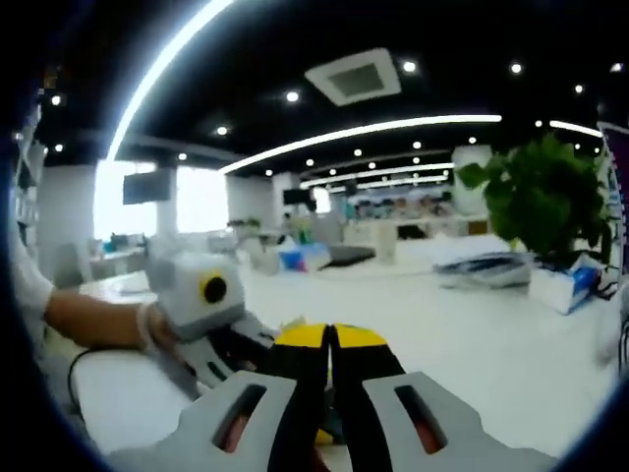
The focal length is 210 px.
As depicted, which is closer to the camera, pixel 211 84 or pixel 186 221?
pixel 211 84

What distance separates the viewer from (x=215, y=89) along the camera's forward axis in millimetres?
2188

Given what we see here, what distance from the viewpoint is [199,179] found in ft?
14.405

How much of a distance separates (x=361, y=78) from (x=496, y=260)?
2610 millimetres

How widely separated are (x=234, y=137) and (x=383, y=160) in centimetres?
369.9

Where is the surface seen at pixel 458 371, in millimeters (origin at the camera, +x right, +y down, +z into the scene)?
(124, 133, 132)

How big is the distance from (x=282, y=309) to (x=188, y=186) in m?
5.049

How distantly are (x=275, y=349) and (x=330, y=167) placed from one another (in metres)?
5.597

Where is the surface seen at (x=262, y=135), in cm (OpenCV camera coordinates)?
(-134.4, -198.2, 398.7)

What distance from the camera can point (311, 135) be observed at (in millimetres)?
4277

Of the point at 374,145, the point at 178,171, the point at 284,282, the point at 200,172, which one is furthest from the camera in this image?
the point at 374,145

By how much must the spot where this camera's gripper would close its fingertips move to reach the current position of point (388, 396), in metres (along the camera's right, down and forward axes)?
(0.008, -0.003, -0.081)

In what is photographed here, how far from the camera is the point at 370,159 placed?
5.186m

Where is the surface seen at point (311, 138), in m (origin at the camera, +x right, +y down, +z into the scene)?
(-0.322, -1.912, 4.131)

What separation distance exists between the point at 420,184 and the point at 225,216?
513.8cm

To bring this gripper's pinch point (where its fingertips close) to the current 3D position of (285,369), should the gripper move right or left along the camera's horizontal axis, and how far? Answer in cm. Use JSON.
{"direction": "left", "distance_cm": 2.6}

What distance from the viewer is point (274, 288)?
0.465 m

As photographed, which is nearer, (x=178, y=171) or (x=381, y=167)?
(x=178, y=171)

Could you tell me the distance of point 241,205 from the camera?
5415 mm

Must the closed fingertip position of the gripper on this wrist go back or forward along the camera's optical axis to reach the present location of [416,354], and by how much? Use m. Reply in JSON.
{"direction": "forward", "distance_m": 0.051}

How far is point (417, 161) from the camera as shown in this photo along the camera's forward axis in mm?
4965

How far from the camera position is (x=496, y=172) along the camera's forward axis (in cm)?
27.7

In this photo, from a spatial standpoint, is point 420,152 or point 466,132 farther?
point 420,152

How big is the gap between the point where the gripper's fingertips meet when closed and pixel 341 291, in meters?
0.298

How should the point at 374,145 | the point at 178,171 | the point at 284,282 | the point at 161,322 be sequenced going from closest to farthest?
1. the point at 161,322
2. the point at 284,282
3. the point at 178,171
4. the point at 374,145

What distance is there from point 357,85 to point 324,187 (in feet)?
10.611

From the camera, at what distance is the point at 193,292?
12.6 cm
